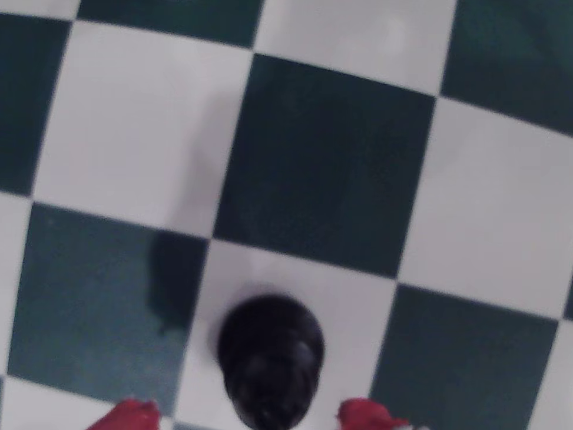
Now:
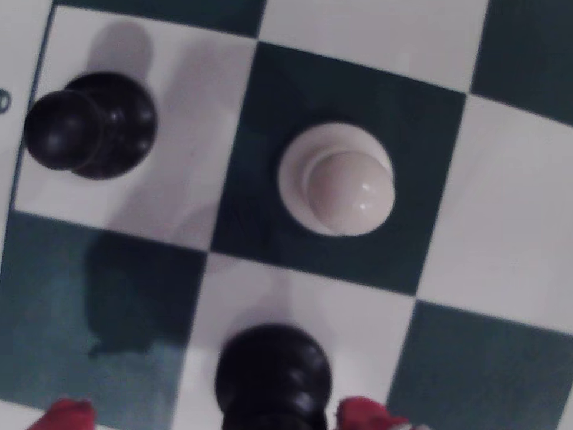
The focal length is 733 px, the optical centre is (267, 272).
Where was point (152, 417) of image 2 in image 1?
[19, 174]
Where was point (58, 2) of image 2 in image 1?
out of view
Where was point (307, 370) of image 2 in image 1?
on the gripper
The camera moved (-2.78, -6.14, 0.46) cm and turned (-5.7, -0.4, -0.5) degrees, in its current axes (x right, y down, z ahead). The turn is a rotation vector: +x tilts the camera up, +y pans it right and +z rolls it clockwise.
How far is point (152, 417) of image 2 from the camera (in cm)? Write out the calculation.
In image 1: (19, 174)
Lens distortion: too large to triangulate
Depth ≈ 13.3 cm
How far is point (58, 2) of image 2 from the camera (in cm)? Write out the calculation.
In image 1: out of view, so can't triangulate
Depth ≈ 11.6 cm
